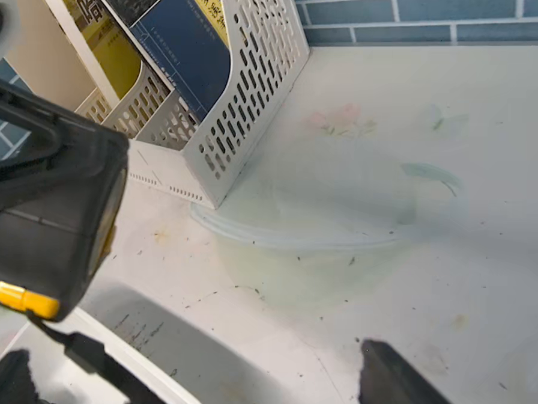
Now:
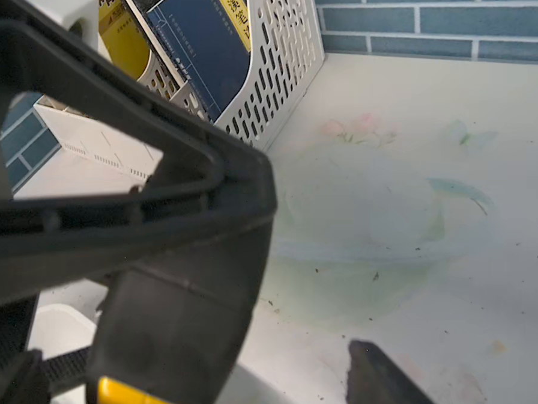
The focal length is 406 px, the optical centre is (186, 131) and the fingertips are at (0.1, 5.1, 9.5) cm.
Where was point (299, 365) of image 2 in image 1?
[281, 346]
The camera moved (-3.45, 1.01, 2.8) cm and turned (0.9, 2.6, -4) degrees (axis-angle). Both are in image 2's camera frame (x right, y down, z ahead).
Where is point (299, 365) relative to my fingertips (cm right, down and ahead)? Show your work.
Match in image 1: (281, 346)
Lens distortion: small
With the camera's turn undone = (281, 346) rotated by (-0.9, -2.6, 4) degrees = (247, 358)
Parallax in x = 247 - 299 = -52 px
Pixels from centre = 247 - 186 = 61 px
Depth = (focal length × move right - pixels from centre × move ahead) / parallax = (406 × (-3.45) - 61 × 2.8) / (-52) = (-1400.7 - 170.8) / (-52) = -1571.5 / (-52) = 30.2 cm
Right of the camera ≈ 8.4 cm
Down from the camera ≈ 16.2 cm
From the fingertips = (right, down, depth) - fingertips = (8.4, 16.2, 30.2) - (0.1, 5.1, 9.5) = (8.3, 11.1, 20.7) cm
If I closed now, would that point be between the fingertips? no
